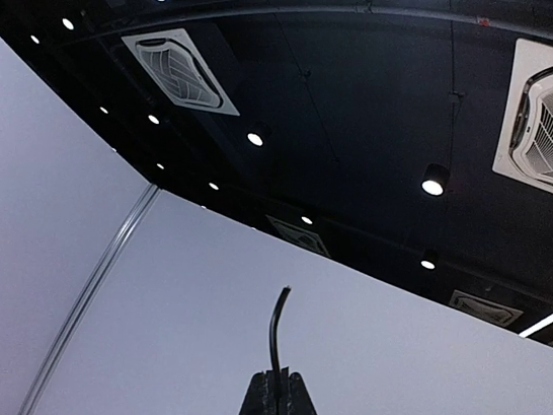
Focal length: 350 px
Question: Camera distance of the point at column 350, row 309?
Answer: 24.3 in

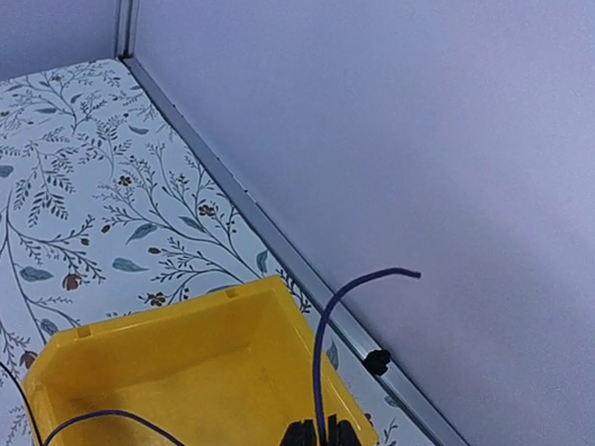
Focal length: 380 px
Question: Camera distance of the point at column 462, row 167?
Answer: 9.1 in

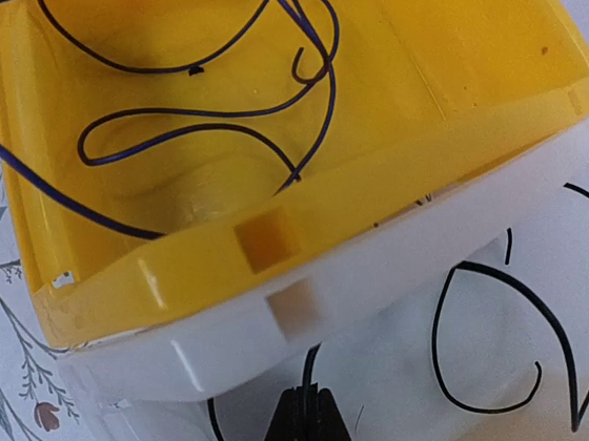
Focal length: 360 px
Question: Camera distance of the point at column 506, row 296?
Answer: 5.8 in

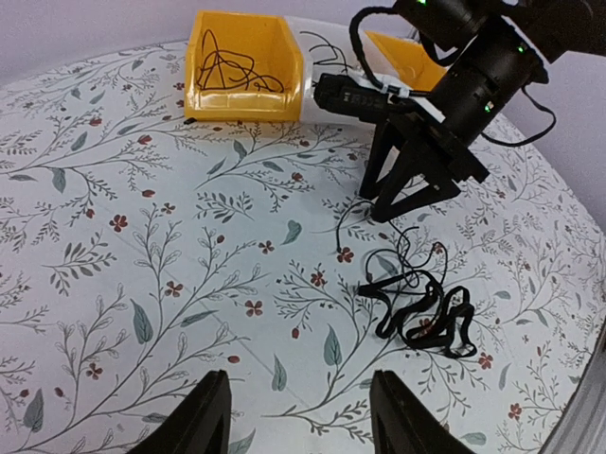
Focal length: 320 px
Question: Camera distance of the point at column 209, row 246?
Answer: 10.0 in

